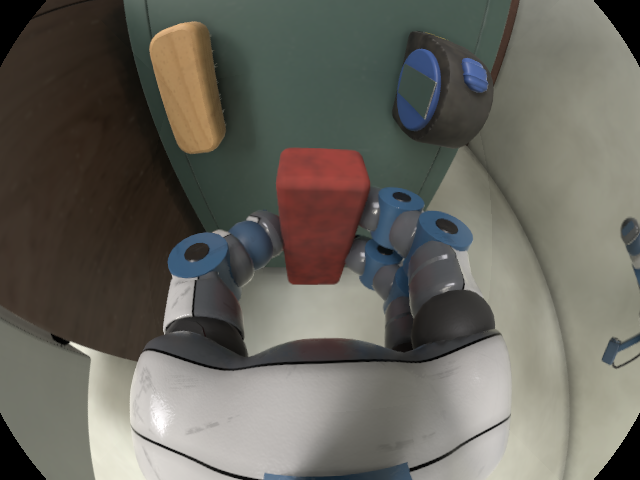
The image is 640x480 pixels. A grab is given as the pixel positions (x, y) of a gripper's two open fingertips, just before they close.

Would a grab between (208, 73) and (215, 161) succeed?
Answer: No

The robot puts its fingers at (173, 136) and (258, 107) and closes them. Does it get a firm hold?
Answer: Yes

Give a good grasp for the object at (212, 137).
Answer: [[167, 122], [249, 55]]

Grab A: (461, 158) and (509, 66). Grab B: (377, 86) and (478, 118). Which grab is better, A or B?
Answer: B

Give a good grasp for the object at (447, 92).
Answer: [[424, 146], [452, 25]]

